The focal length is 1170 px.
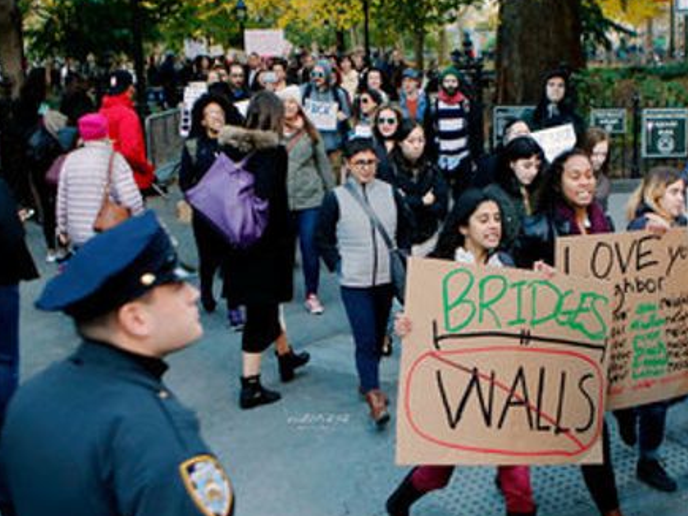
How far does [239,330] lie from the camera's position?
388 inches

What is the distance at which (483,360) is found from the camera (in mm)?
5225

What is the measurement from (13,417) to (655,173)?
4608mm

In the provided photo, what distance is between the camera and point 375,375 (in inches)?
294

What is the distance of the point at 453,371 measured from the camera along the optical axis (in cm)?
521

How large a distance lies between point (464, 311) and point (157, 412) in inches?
114

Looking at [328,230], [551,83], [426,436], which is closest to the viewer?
[426,436]

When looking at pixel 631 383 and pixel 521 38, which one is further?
pixel 521 38

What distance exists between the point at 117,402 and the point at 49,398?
17 centimetres

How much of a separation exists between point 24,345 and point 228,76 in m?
13.1

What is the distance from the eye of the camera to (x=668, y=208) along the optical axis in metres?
6.34

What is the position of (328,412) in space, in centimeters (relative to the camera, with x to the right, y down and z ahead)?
(-10, 103, 777)

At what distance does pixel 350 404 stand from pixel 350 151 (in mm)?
1732

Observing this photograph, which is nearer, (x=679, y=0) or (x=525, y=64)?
(x=679, y=0)

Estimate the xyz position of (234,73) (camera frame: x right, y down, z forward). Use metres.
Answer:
(-2.12, -3.58, 23.47)

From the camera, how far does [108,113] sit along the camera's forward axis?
11.6 m

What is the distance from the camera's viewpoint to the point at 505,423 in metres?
5.15

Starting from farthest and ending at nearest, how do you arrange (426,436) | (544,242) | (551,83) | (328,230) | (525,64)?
(525,64), (551,83), (328,230), (544,242), (426,436)

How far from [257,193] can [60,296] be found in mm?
5227

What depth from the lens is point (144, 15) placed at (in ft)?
75.1

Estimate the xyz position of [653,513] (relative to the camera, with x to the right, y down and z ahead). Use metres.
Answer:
(1.64, 1.35, 6.08)

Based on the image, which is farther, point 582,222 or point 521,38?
point 521,38

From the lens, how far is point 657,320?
6.01 metres
